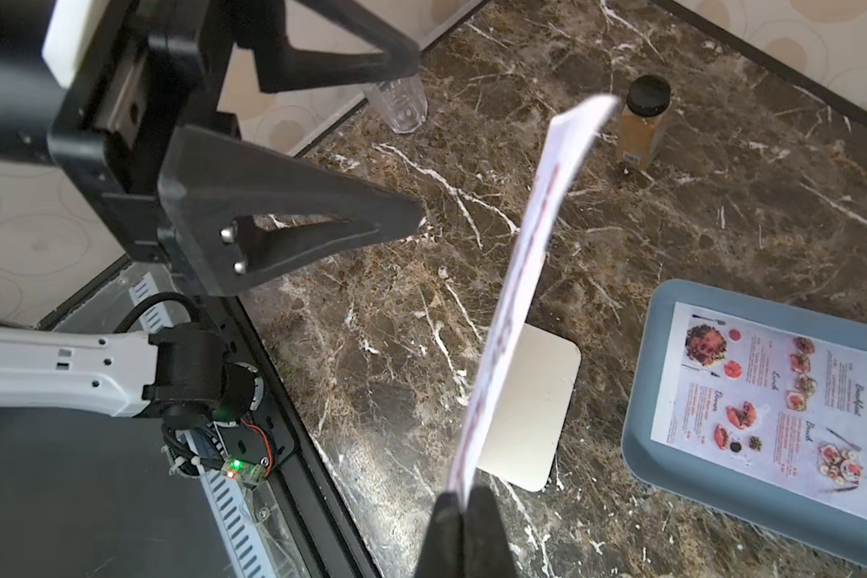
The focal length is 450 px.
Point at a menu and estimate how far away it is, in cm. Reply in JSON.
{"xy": [794, 409], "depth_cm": 42.7}
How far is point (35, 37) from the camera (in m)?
0.134
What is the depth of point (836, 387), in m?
0.427
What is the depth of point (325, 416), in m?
0.526
